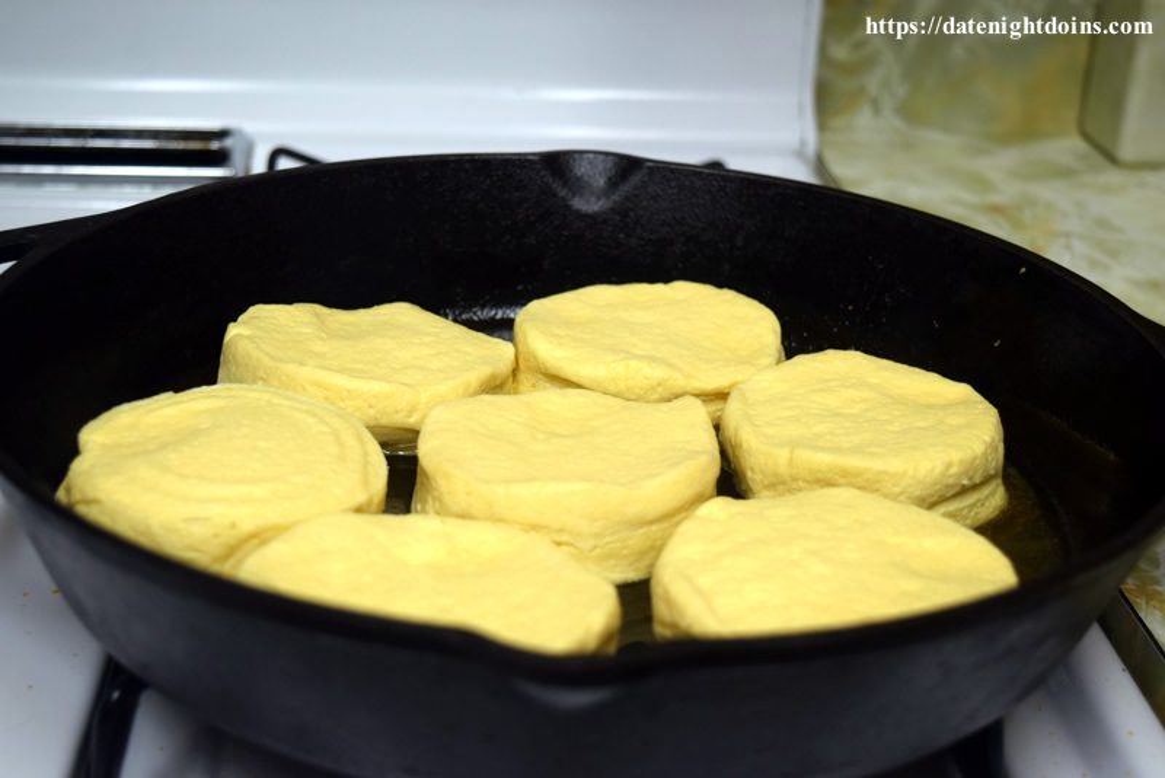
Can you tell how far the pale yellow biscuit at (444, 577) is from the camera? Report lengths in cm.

37.5

